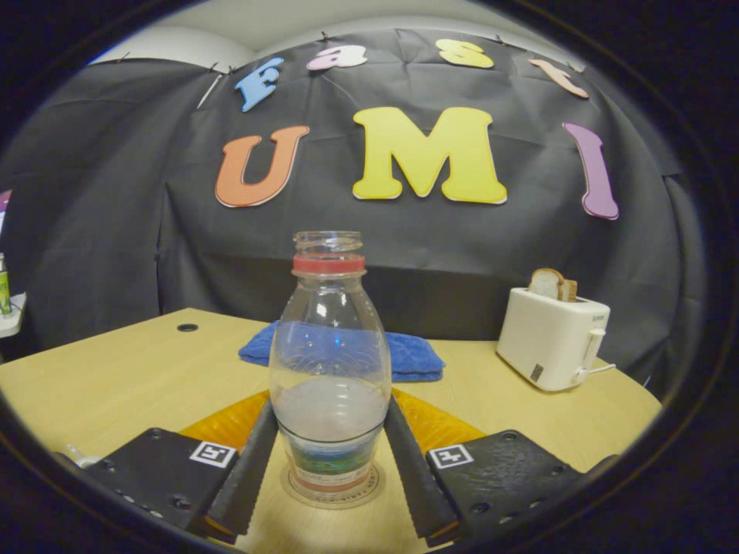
Tell me if the towel located at column 414, row 355 is beyond 11 inches from the camera.
Answer:
Yep.
What depth would a depth sensor at the camera report for the point at column 511, row 368? No need to be exact.
Answer:
The camera is 15 inches from the point at column 511, row 368.
How much more distant than the point at column 240, row 358 is the point at column 519, row 262? No need to be exact.
Answer:
It's 3 inches deeper.
How far back from the lens is the point at column 479, row 278? No need to be exact.
Answer:
The point at column 479, row 278 sits about 19 inches away.
